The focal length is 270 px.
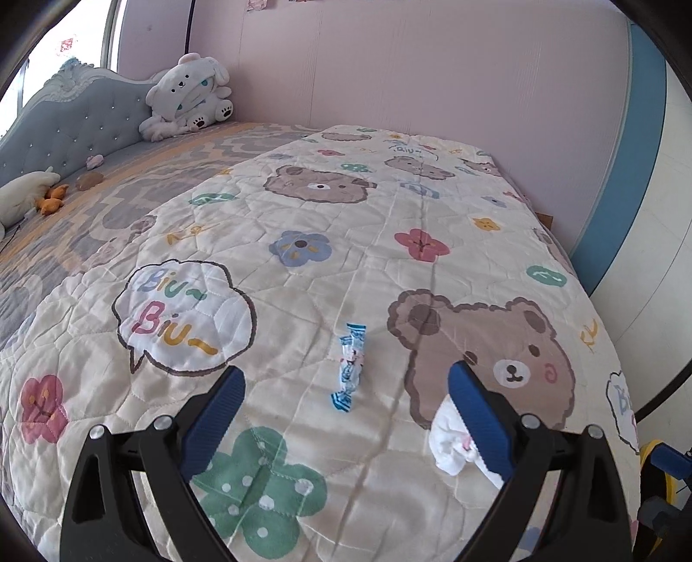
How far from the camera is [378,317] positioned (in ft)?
0.849

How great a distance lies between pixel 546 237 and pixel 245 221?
2.126 ft

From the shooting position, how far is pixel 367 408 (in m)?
0.187

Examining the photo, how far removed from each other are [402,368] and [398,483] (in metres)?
0.098

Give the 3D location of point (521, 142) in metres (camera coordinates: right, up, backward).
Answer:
(0.940, 0.814, -1.021)

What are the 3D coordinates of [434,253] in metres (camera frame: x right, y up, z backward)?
(0.127, 0.059, -0.366)

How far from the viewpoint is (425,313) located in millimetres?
270

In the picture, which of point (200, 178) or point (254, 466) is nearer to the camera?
point (254, 466)

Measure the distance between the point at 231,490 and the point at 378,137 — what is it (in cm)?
132.7

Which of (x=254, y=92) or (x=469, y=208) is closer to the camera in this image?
(x=469, y=208)

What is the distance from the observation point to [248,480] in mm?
136

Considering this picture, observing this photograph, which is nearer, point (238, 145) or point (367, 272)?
point (367, 272)

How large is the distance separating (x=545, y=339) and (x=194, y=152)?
1246 millimetres

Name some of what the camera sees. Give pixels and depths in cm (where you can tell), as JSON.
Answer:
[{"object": "blue-and-white candy wrapper", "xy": [349, 368], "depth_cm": 19.9}, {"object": "crumpled white tissue", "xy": [450, 445], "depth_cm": 14.6}, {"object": "bear-print quilt", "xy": [303, 303], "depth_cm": 26.2}, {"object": "tufted headboard", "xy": [65, 126]}, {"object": "white plush toy", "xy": [190, 97], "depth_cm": 113.7}]

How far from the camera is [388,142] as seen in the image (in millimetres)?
1049

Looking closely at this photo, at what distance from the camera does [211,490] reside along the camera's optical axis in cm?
12.3

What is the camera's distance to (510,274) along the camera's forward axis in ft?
1.149

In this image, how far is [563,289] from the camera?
1.126ft
